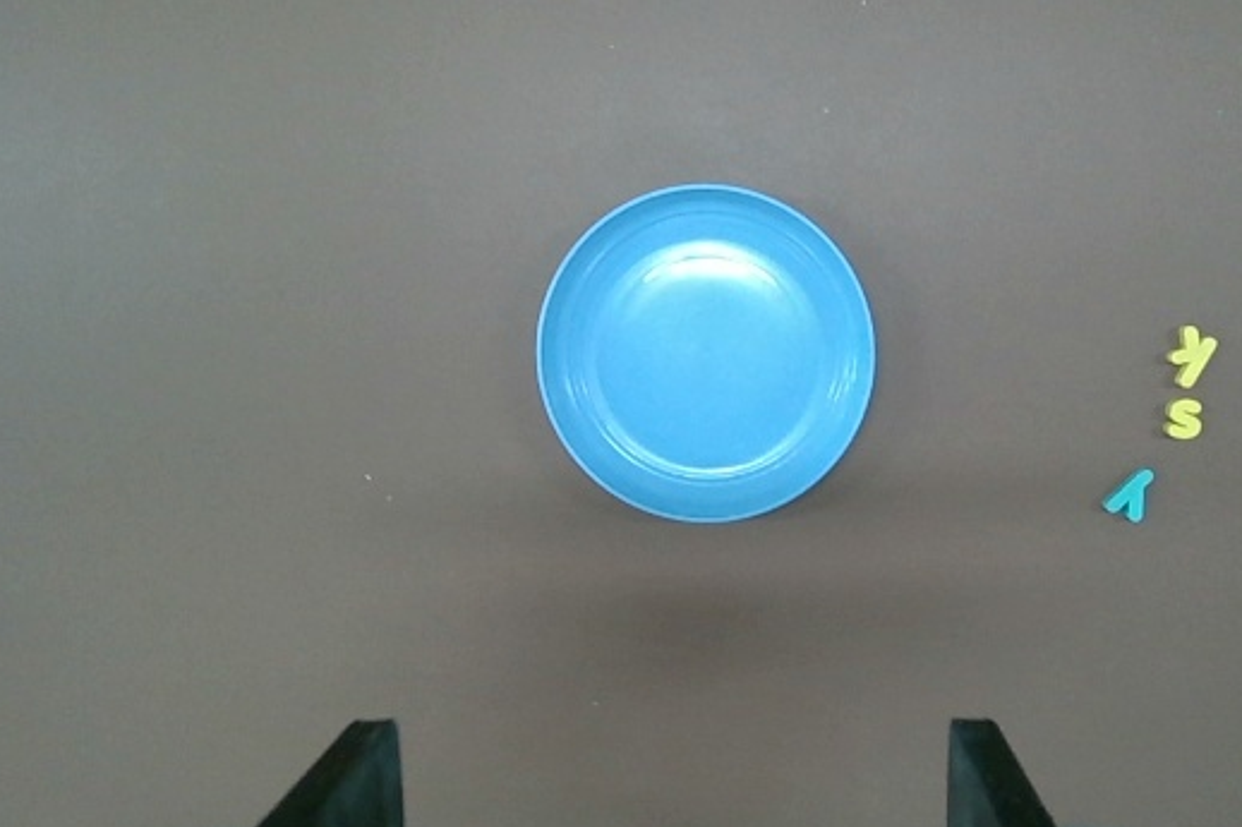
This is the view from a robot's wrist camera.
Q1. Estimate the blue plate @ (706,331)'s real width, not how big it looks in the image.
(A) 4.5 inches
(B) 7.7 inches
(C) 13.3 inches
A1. B

